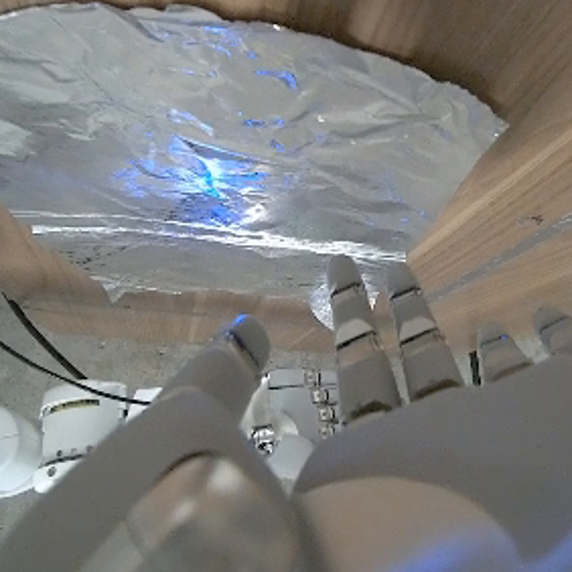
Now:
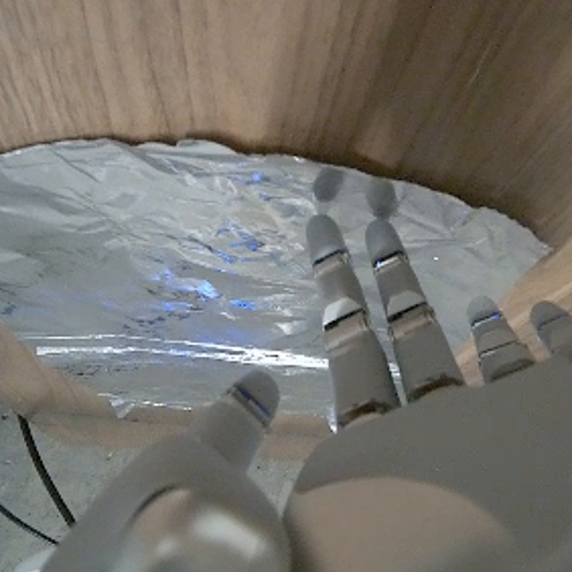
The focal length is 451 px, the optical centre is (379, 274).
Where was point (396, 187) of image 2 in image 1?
[369, 60]
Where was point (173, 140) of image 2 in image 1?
[161, 6]
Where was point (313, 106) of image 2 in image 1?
out of view
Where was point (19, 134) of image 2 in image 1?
out of view
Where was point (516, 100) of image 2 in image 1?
out of view
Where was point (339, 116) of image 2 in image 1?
out of view
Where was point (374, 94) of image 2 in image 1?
out of view
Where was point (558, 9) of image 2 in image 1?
out of view
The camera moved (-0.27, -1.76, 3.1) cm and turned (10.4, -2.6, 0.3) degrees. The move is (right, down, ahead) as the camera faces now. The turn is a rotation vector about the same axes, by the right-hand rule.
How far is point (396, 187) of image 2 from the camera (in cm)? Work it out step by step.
In image 1: (369, 60)
Lens distortion: small, but non-square pixels can throw off triangulation
Estimated depth ≈ 17.3 cm
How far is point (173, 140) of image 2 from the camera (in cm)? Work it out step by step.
In image 1: (161, 6)
Lens distortion: small, but non-square pixels can throw off triangulation
Estimated depth ≈ 16.7 cm
